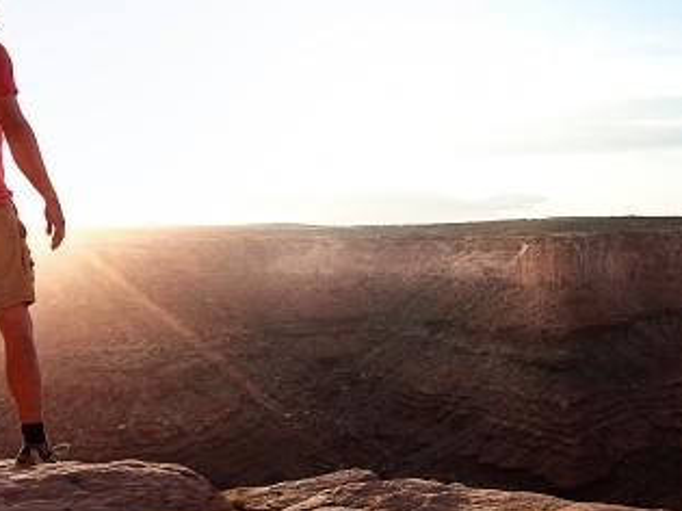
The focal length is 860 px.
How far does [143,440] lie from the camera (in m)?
19.2

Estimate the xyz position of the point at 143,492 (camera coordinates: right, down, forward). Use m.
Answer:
(-0.87, 1.06, 3.95)

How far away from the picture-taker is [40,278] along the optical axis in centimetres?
2387

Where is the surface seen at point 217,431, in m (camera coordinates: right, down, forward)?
(-2.75, 4.01, 19.88)

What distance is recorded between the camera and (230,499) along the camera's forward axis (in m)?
4.25

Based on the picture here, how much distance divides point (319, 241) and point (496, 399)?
30.0 ft

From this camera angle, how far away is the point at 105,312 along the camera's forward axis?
2346 cm

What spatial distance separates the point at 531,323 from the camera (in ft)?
81.6

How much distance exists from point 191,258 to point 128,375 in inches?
279

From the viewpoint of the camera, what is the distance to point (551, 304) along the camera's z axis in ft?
82.6

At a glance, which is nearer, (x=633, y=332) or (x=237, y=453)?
(x=237, y=453)

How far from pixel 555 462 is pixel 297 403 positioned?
6.56 metres

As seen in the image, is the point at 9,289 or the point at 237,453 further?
the point at 237,453

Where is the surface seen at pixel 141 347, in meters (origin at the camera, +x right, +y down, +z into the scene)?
(-4.95, 2.33, 22.29)

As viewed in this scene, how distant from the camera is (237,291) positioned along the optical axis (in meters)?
26.9

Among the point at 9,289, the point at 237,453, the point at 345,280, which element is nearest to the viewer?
the point at 9,289

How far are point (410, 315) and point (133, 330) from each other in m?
8.20

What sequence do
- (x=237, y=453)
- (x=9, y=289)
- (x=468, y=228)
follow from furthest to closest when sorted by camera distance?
(x=468, y=228) > (x=237, y=453) > (x=9, y=289)

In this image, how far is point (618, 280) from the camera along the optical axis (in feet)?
89.2

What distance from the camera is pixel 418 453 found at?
20.6 meters

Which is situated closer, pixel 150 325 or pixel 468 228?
pixel 150 325

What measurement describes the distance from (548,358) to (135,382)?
10988 millimetres

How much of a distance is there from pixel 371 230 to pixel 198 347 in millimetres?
12162
